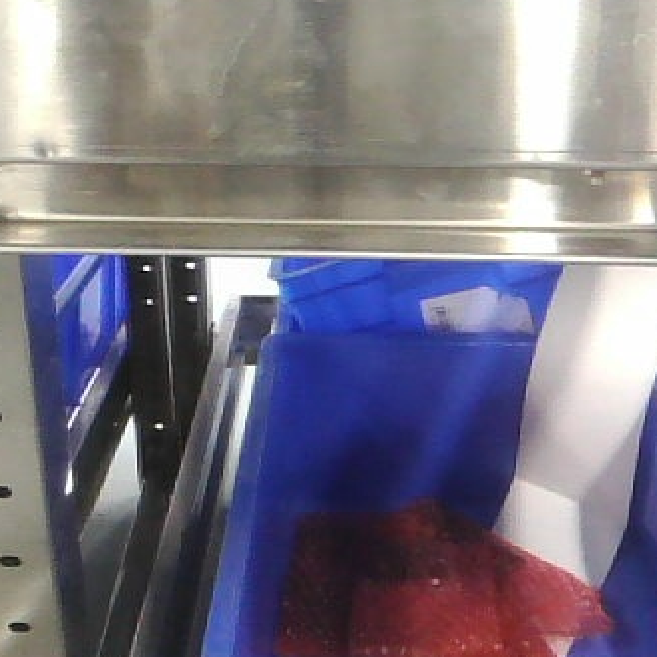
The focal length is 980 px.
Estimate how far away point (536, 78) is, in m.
0.292
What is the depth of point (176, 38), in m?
0.297
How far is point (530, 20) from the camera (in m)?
0.287
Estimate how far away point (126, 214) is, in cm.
34.3
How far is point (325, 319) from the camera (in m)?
0.962
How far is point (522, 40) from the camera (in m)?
0.289
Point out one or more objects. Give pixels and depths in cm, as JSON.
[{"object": "stainless steel shelf tray", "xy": [578, 98], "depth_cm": 29.3}]
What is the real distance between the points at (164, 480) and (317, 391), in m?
0.475
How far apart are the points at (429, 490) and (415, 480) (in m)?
0.016
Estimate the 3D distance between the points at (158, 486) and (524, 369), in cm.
61.6
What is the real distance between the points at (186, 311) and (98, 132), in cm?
100.0
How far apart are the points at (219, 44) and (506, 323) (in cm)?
71.2
